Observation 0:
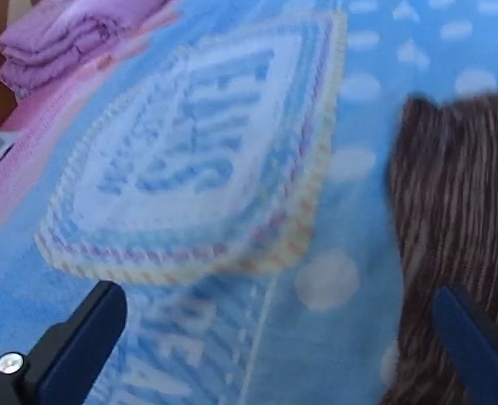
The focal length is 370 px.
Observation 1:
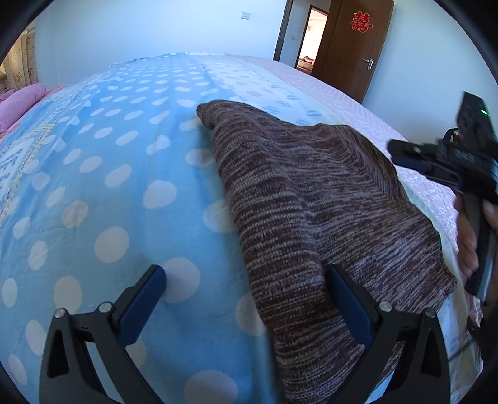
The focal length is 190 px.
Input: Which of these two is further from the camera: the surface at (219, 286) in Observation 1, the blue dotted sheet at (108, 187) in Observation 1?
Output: the blue dotted sheet at (108, 187) in Observation 1
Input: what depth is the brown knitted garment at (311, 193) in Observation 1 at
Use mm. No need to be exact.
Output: ~135 mm
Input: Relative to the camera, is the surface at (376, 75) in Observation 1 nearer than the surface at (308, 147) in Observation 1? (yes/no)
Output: no
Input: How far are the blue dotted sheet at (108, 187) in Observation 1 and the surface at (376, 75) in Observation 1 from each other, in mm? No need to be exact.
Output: ~2526 mm
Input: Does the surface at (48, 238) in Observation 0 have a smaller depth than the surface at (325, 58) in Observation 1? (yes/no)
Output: yes
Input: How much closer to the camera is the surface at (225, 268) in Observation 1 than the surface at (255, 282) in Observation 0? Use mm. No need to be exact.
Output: 65 mm
